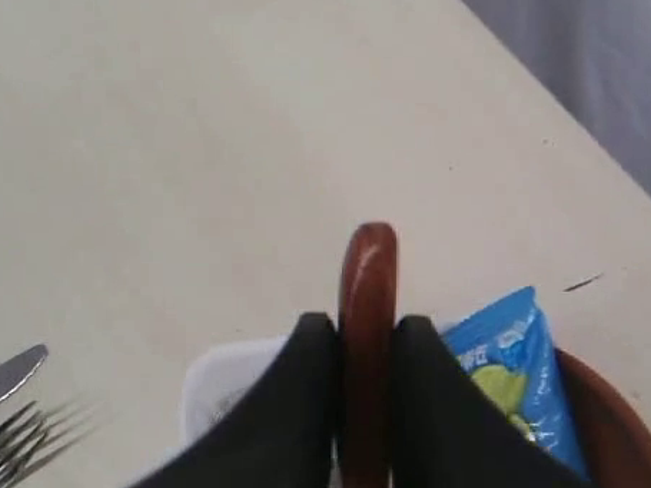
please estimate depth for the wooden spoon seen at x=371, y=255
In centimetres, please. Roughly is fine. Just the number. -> 11
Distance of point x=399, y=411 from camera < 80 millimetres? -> No.
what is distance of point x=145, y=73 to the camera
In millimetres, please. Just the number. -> 424
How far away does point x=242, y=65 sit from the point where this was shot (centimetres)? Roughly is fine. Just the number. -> 43
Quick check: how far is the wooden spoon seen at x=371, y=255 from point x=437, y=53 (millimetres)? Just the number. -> 352
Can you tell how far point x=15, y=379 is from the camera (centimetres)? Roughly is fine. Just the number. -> 35
